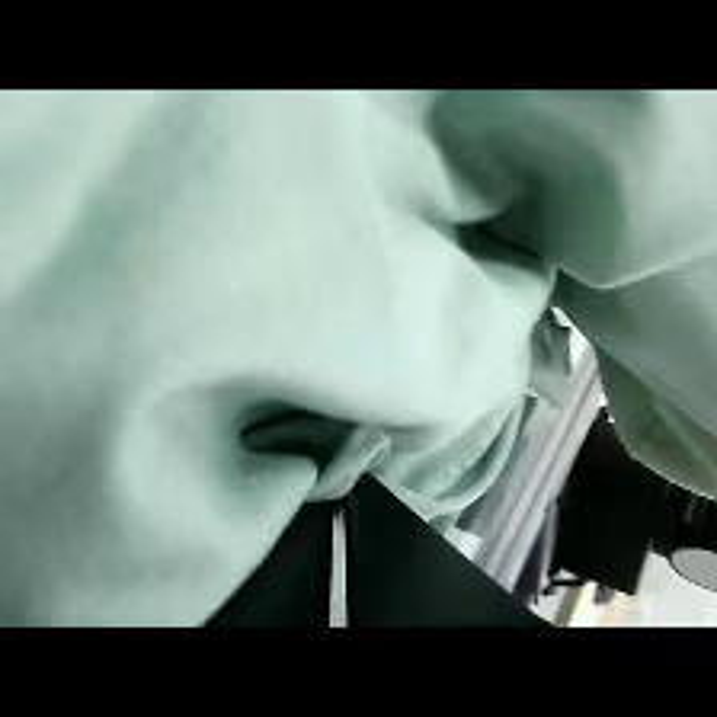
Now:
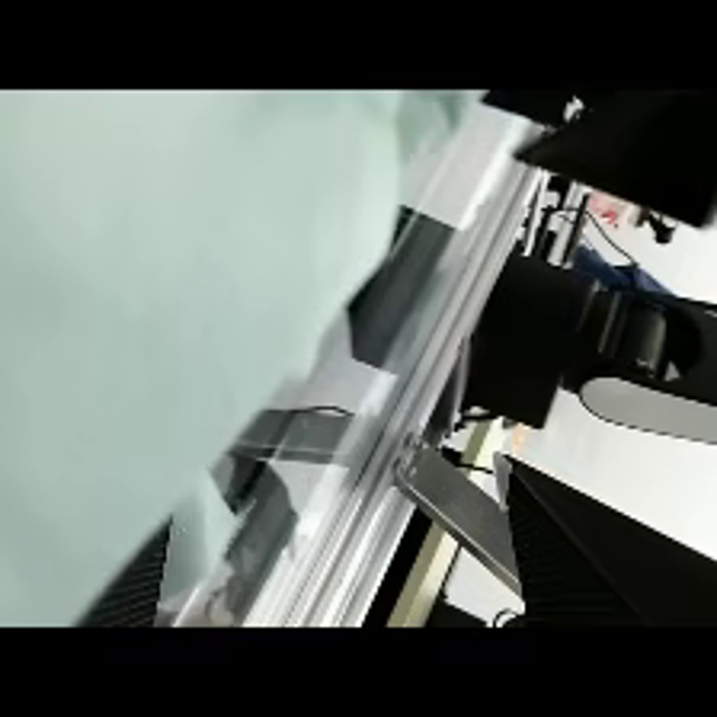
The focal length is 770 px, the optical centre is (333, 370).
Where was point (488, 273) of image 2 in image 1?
[572, 438]
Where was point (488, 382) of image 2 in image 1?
[577, 545]
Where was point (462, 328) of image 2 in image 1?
[548, 490]
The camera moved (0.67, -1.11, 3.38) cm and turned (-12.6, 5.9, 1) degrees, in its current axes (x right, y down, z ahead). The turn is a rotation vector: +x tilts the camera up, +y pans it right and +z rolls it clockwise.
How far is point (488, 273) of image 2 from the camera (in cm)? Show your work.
Match in image 1: (572, 438)
Lens distortion: small
Corrected for the turn = (572, 438) rotated by (12.6, -5.9, -1) degrees = (488, 265)
Disparity in y = 265 − 273 = -8 px, too small to triangulate
Depth ≈ 58.0 cm
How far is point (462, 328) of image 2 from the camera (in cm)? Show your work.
Match in image 1: (548, 490)
Lens distortion: small
Corrected for the turn = (548, 490) rotated by (12.6, -5.9, -1) degrees = (463, 316)
Disparity in y = 316 − 328 = -12 px
Pixels from centre = 316 − 370 = -54 px
Depth = (focal length × move down − pixels from centre × move ahead) ÷ disparity = (770 × (-1.11) − (-54) × 3.38) ÷ (-12) = (-854.7 − (-182.52)) ÷ (-12) = -672.18 ÷ (-12) = 56.0 cm
